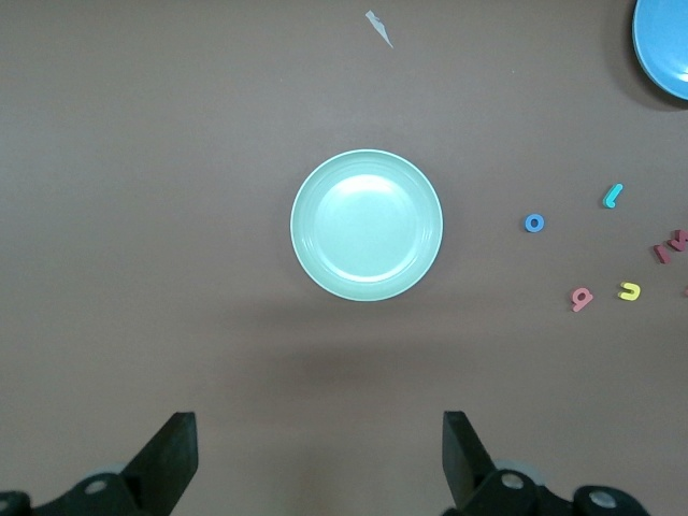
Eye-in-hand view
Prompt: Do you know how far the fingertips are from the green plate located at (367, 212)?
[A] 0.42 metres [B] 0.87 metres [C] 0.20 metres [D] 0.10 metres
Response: [A] 0.42 metres

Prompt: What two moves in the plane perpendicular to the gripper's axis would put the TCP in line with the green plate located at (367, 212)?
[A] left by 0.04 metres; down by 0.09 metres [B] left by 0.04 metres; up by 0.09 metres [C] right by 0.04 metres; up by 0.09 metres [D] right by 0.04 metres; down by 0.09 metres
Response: [C] right by 0.04 metres; up by 0.09 metres

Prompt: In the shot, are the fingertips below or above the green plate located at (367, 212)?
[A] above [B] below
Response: [B] below

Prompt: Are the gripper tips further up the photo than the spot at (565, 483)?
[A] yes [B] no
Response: [A] yes

